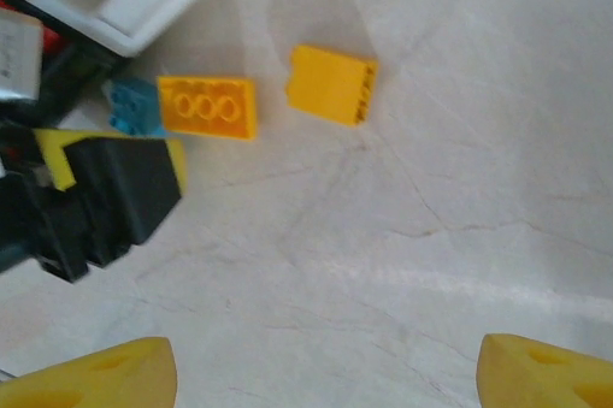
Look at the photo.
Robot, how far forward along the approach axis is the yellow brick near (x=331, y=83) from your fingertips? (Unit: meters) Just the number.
0.155
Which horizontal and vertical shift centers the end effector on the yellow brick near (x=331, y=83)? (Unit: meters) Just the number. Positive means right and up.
0.005, 0.015
